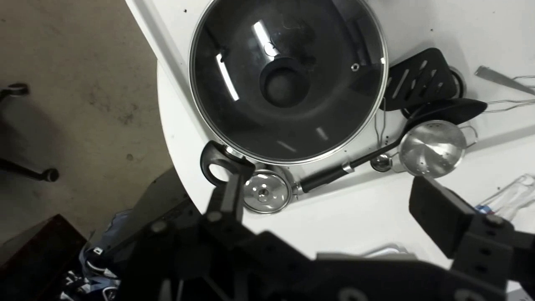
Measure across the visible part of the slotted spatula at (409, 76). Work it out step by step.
True span ≈ 7.2 cm
Endpoints: (402, 61), (422, 103)
Span in the image = √((422 - 402)² + (103 - 61)²) = 47 px
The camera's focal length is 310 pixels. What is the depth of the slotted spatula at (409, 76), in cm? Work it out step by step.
Depth = focal length × true span / span in the image = 310 × 7.2 / 47 = 47.5 cm
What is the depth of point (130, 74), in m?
1.273
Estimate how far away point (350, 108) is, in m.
0.419
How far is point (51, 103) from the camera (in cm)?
136.4
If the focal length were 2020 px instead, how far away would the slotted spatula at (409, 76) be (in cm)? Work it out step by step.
Depth = focal length × true span / span in the image = 2020 × 7.2 / 47 = 309.4 cm
